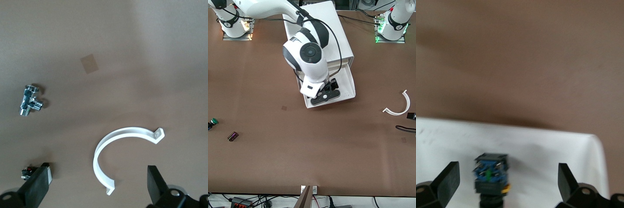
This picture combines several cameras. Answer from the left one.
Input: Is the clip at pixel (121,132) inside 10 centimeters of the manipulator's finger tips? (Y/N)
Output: N.
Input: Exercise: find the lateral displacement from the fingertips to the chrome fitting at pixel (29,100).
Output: Roughly 13.7 centimeters to the left for the chrome fitting at pixel (29,100).
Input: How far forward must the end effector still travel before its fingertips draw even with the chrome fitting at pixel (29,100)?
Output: Estimated 15.0 centimeters.
